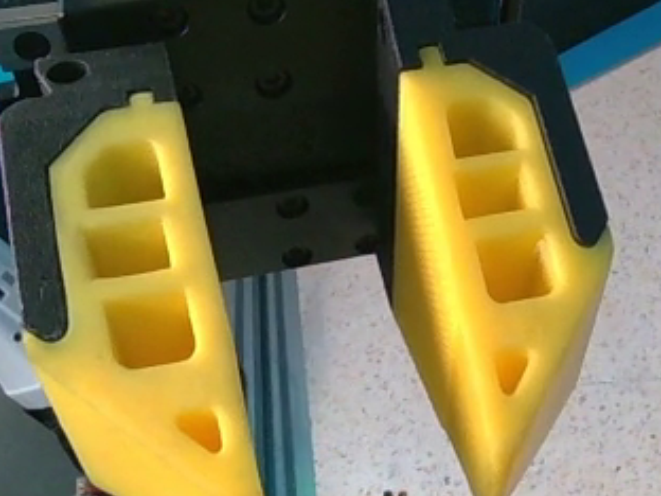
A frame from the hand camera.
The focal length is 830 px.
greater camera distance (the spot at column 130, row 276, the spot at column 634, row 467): spot at column 634, row 467
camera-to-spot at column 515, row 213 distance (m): 0.119
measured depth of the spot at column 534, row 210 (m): 0.119
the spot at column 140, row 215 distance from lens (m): 0.116
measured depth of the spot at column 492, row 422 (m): 0.107
